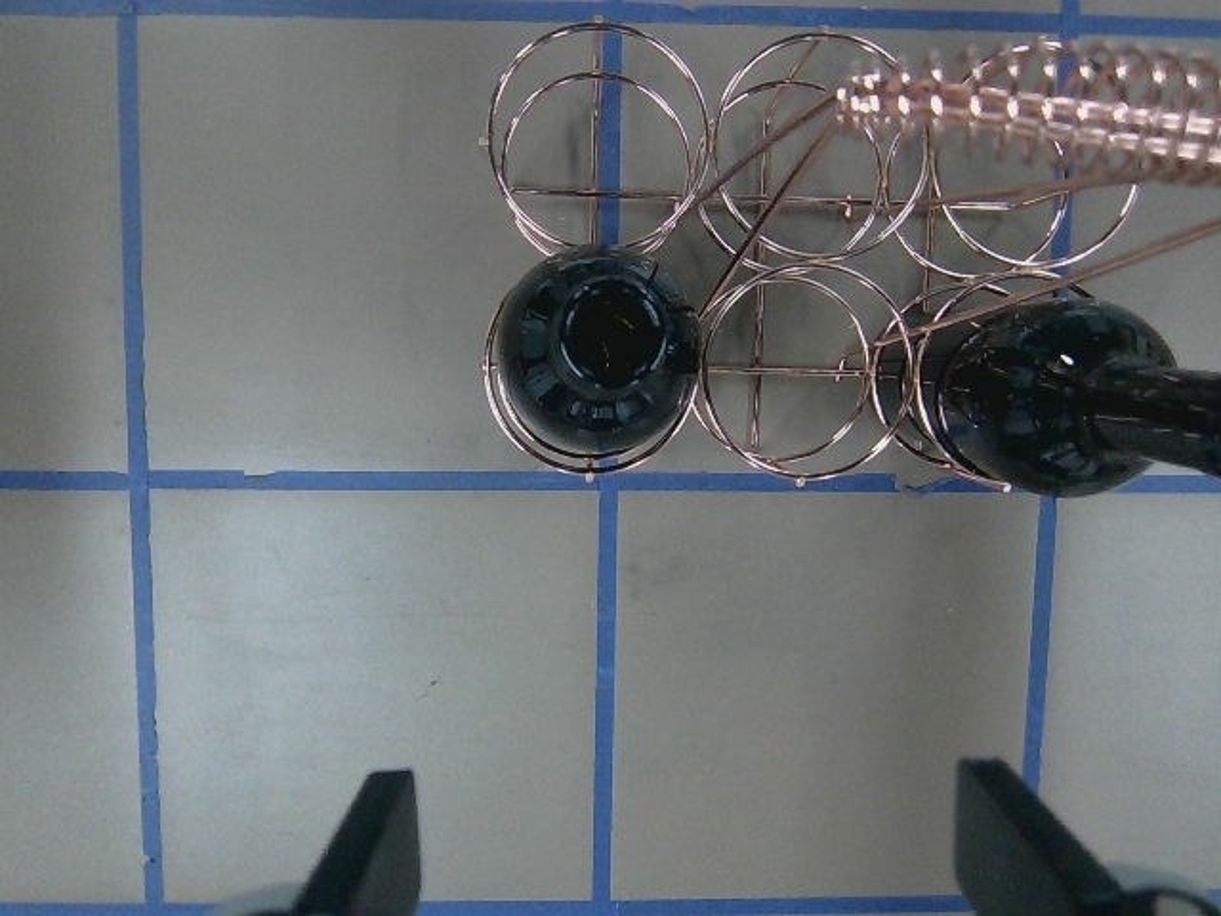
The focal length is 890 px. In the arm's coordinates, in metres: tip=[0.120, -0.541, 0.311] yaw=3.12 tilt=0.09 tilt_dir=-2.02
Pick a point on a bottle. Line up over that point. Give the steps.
Bottle: at (1061, 395)
Where the gripper would land: (619, 548)
Gap right in the picture ≈ 0.144 m
Gap up in the picture ≈ 0.070 m
Picture right, in the arm's axes = (cos(yaw), sin(yaw)) = (cos(3.12), sin(3.12)) = (-1.000, 0.022)
Picture up, in the arm's axes = (-sin(yaw), cos(yaw)) = (-0.022, -1.000)
Move = gap right × picture right + gap up × picture up = 0.144 × (-1.000, 0.022) + 0.070 × (-0.022, -1.000) = (-0.146, -0.067) m
Goal = tip + move = (0.120, -0.541) + (-0.146, -0.067) = (-0.026, -0.608) m
Distance to move = √((-0.146)² + (-0.067)²) = 0.161 m
Lined up before moving (within 0.02 m)? 0.161 ≥ 0.02, so no
